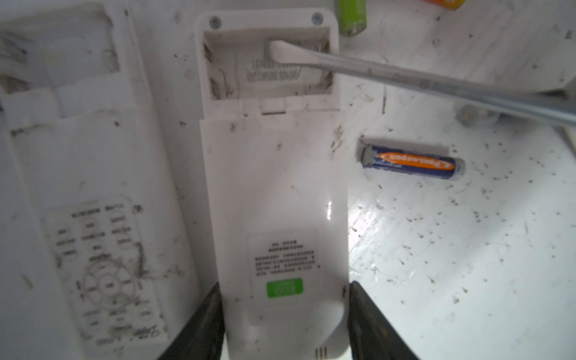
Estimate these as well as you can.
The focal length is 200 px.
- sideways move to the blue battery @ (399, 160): right 5.0 cm
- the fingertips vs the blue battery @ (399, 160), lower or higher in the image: lower
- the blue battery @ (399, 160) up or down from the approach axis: up
